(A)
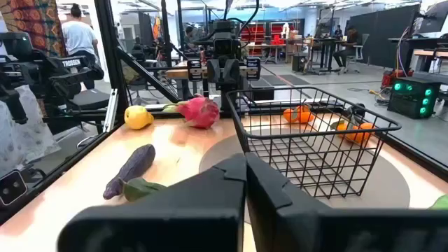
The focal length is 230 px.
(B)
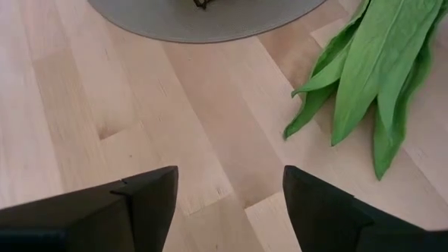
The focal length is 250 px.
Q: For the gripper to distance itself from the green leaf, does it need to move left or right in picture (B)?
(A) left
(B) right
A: (A) left
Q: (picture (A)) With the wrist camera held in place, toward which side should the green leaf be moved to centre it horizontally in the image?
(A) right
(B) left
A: (A) right
